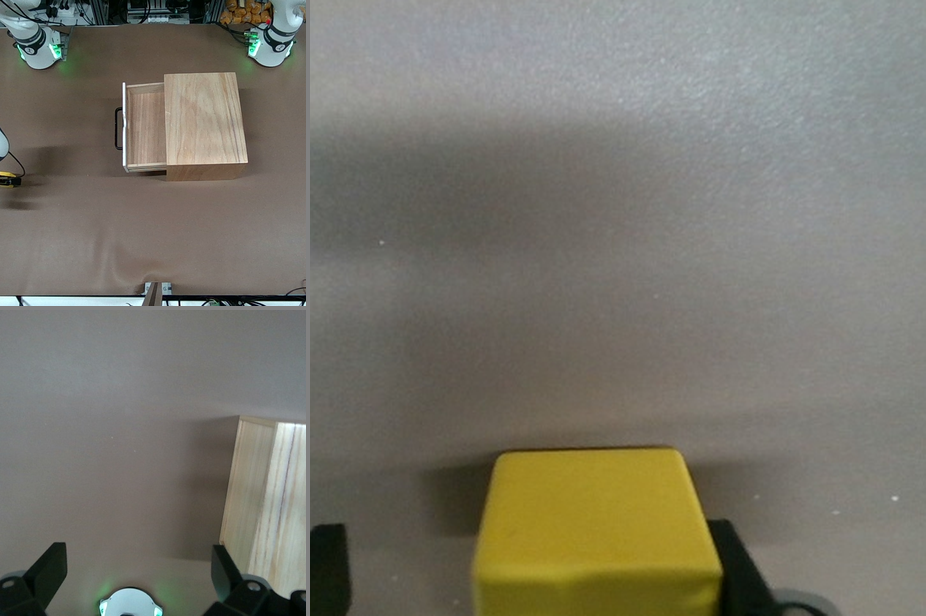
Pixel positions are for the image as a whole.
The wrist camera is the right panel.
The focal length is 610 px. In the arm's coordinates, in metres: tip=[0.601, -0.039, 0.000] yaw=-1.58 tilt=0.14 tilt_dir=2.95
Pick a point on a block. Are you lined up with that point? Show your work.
Block: at (595, 556)
Spot straight below the gripper: (524, 535)
Gap right in the image ≈ 0.018 m
Gap up in the image ≈ 0.016 m (as if seen from straight overhead; perspective puts the point's pixel below the landing spot)
Image right, in the arm's axes = (cos(yaw), sin(yaw)) = (cos(-1.58), sin(-1.58)) = (-0.009, -1.000)
Image up, in the arm's axes = (-sin(yaw), cos(yaw)) = (1.000, -0.009)
Move = gap right × image right + gap up × image up = 0.018 × (-0.009, -1.000) + 0.016 × (1.000, -0.009) = (0.016, -0.018) m
New position = tip + move = (0.601, -0.039) + (0.016, -0.018) = (0.617, -0.057) m
Distance to move = √(0.016² + (-0.018)²) = 0.024 m
Lined up (within 0.02 m)? 0.024 ≥ 0.02, so no
